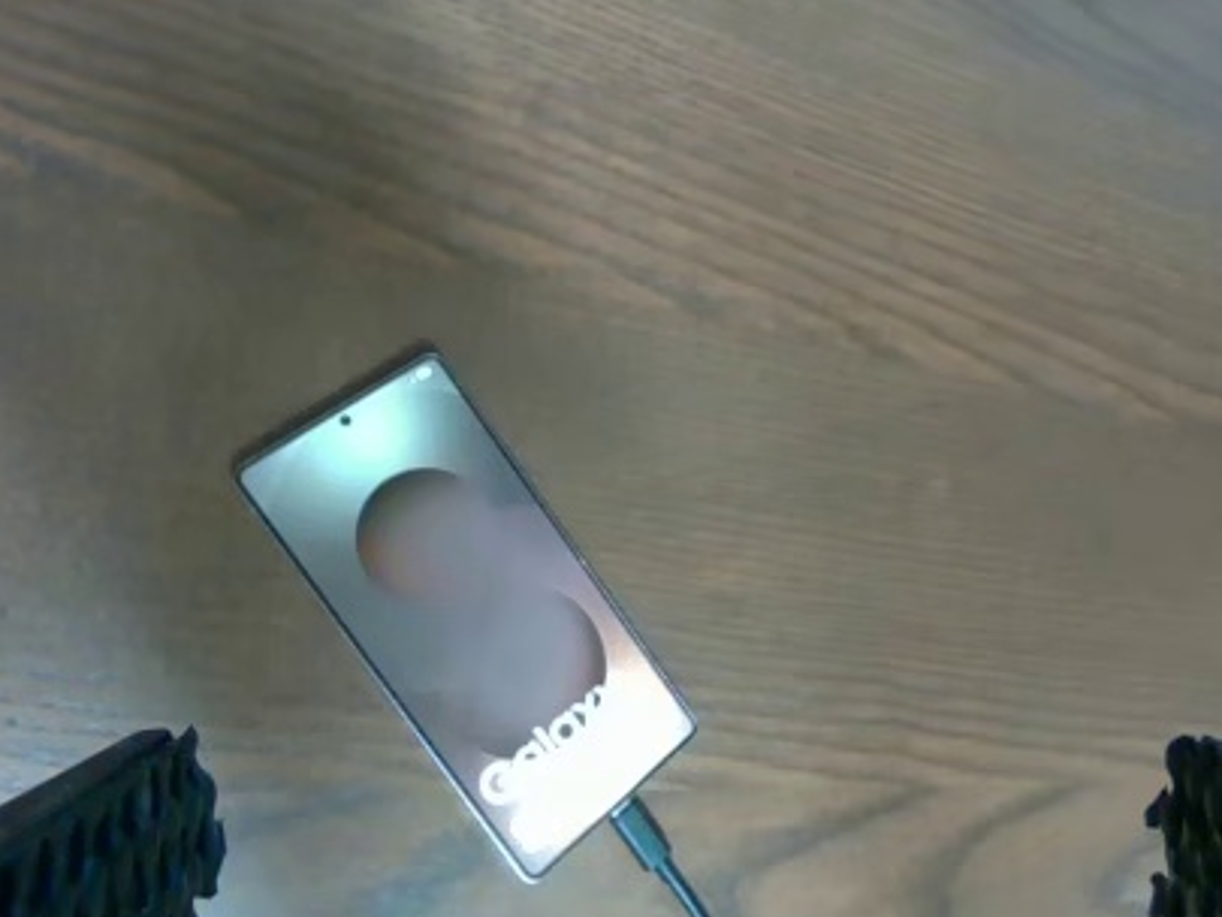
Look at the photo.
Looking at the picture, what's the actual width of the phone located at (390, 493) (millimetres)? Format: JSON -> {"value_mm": 76}
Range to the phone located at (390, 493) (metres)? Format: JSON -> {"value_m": 0.323}
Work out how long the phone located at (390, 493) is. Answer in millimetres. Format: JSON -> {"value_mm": 164}
